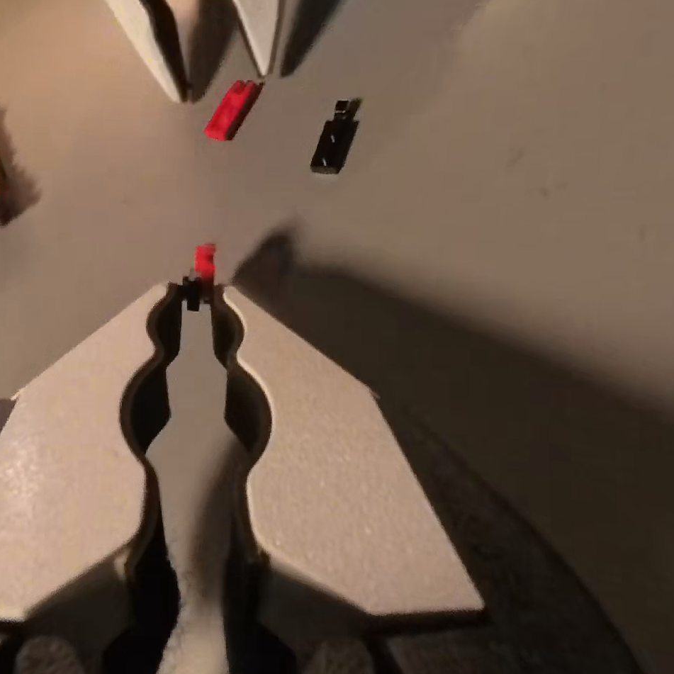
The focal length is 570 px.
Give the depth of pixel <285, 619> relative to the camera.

7.1 cm or so.

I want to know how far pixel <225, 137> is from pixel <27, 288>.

Looks like 8.6 cm.

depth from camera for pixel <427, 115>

That's 17.5 cm.

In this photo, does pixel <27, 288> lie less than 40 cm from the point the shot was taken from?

Yes.

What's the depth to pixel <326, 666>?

Roughly 5.9 cm from the viewpoint.

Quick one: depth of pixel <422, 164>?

That's 17.0 cm.

